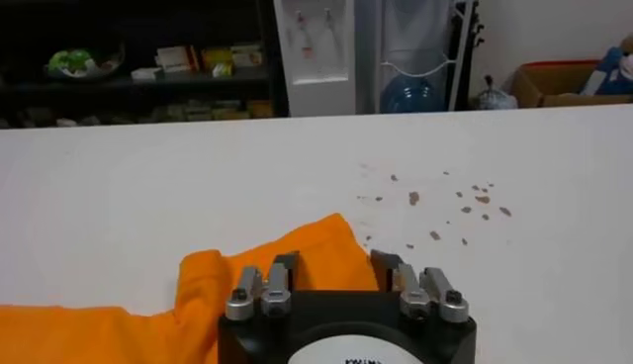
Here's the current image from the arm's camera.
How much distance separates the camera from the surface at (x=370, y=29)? approx. 1.55m
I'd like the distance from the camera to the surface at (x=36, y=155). approx. 0.36m
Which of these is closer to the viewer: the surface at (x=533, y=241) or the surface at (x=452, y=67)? the surface at (x=533, y=241)
